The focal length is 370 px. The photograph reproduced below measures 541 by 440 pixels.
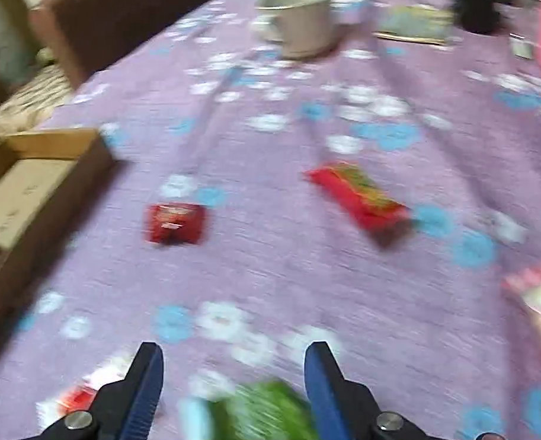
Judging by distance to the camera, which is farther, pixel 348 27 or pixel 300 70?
pixel 348 27

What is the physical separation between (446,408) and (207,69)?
15.64 inches

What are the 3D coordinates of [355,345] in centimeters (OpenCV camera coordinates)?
(4.0, 5.6, 15.6)

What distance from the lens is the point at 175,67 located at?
0.423m

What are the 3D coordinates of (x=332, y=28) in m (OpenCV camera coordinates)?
(0.068, -0.200, 0.340)

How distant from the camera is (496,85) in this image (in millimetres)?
266

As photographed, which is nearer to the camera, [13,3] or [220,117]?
[220,117]

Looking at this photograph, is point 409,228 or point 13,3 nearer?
point 409,228

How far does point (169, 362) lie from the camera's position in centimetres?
17.1

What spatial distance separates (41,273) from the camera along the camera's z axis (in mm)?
239

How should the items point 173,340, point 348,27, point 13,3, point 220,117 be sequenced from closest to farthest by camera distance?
point 173,340
point 220,117
point 348,27
point 13,3

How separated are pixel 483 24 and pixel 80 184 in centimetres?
46.6

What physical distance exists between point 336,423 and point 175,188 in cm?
21.6

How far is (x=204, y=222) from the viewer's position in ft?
0.757

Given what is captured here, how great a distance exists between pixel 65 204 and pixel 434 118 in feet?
0.960

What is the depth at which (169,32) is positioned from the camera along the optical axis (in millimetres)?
541

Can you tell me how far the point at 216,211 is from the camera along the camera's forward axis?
23.5 cm

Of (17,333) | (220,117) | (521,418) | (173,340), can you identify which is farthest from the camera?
(220,117)

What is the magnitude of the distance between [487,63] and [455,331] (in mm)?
288

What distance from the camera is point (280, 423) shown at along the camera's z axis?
12.0 centimetres

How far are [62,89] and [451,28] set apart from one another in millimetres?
2027

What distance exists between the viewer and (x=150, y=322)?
0.190m

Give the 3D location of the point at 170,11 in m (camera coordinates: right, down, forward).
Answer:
(-0.420, -0.958, 1.416)
